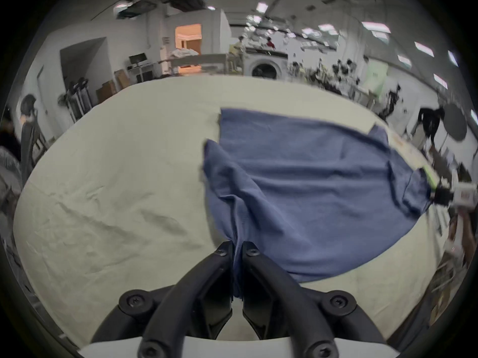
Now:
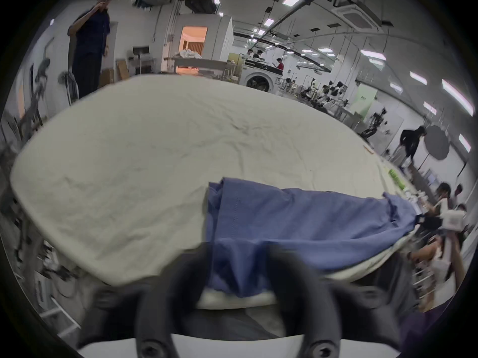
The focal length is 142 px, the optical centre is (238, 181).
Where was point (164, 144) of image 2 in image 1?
[122, 214]
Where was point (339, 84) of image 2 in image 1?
[348, 62]
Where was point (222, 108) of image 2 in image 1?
[214, 117]
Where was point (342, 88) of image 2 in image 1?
[352, 66]
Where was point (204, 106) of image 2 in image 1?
[188, 118]
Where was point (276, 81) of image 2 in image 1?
[283, 66]
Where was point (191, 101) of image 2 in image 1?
[173, 113]
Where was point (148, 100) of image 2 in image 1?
[123, 123]
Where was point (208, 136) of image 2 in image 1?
[185, 186]
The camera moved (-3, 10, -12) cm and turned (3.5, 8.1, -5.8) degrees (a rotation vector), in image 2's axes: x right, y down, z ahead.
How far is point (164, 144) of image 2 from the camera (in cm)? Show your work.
Same point in image 1: (122, 214)
Lens distortion: too large to triangulate
Depth ≈ 23.0 cm
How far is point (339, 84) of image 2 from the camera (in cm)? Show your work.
Same point in image 1: (348, 62)
Lens distortion: too large to triangulate
Depth ≈ 325.7 cm
